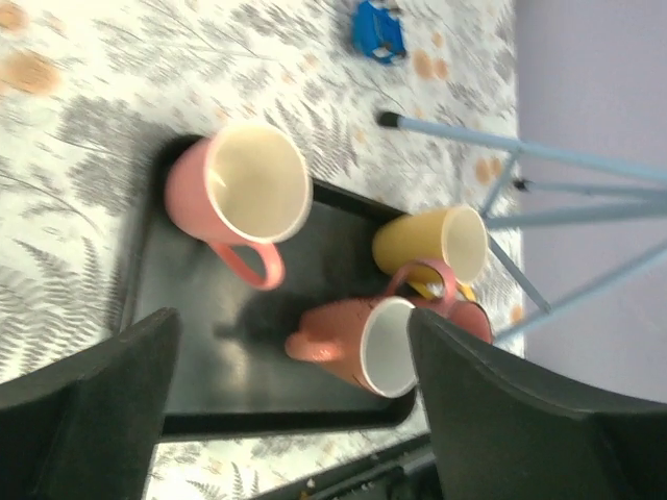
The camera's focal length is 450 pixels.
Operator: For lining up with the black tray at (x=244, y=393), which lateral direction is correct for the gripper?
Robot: Left.
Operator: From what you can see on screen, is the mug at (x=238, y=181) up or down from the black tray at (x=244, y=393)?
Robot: Up.
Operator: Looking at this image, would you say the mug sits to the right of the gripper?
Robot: No.
